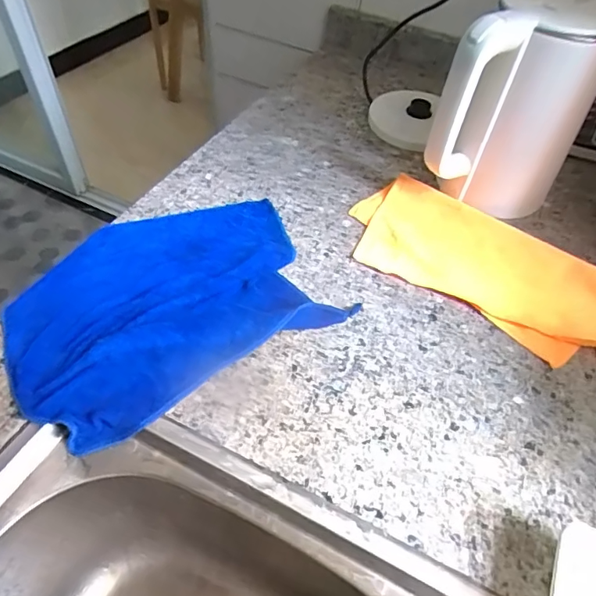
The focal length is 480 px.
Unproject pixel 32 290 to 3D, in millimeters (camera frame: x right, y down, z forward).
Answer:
(-253, -7, 464)

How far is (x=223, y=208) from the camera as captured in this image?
1.797 ft

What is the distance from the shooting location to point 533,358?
434 millimetres

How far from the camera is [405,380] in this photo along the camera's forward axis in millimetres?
419

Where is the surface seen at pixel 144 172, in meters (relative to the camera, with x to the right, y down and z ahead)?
(-0.609, -0.500, 1.895)

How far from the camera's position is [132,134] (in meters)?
1.905

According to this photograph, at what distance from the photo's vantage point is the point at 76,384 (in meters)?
0.402

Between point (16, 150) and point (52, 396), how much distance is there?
156.8 cm

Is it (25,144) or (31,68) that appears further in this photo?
(25,144)

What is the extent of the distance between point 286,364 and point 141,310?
0.473 feet

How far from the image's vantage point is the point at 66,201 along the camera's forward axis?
65.00 inches

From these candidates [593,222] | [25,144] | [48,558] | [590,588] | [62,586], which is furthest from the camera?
[25,144]

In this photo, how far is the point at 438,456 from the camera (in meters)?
0.380

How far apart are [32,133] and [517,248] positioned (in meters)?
1.638

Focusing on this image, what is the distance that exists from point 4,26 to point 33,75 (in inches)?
5.09

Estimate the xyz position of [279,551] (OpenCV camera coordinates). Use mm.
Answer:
(-14, 195, 374)

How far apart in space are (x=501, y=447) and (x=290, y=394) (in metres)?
0.178

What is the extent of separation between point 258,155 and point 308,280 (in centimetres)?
21.5

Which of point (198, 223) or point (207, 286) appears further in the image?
point (198, 223)

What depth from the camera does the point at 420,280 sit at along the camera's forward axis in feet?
1.598

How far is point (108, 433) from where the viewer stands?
387 mm

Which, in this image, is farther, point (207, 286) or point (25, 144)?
point (25, 144)

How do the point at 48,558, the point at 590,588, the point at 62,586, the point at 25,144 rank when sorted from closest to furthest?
the point at 590,588, the point at 48,558, the point at 62,586, the point at 25,144
